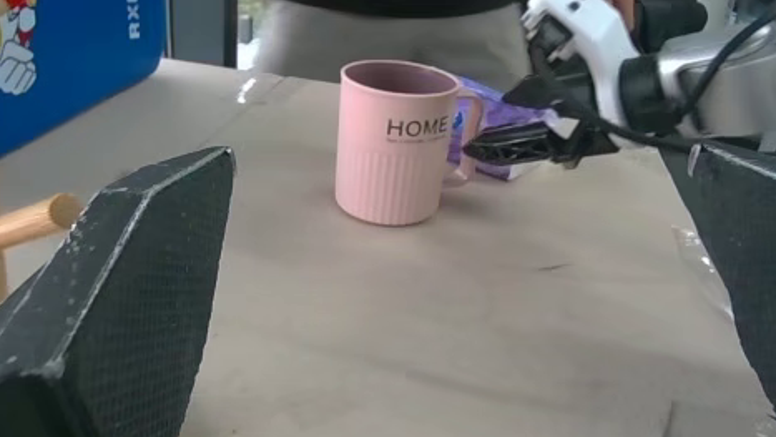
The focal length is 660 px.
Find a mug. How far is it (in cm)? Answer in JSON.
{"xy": [394, 143], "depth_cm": 40.4}
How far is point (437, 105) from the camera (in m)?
0.401
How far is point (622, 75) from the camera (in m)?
0.386
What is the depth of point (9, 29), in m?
0.441
